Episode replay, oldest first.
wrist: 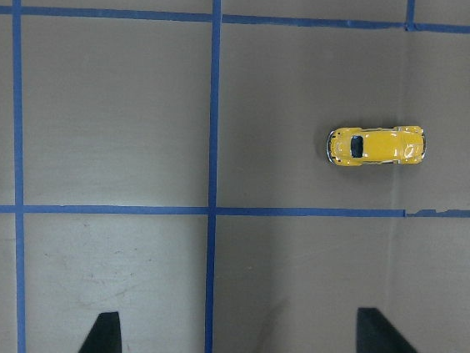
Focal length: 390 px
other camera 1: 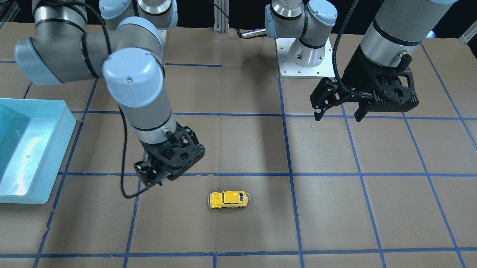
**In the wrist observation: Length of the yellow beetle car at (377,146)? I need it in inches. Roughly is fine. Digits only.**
5

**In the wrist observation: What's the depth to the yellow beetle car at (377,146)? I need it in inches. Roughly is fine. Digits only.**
18

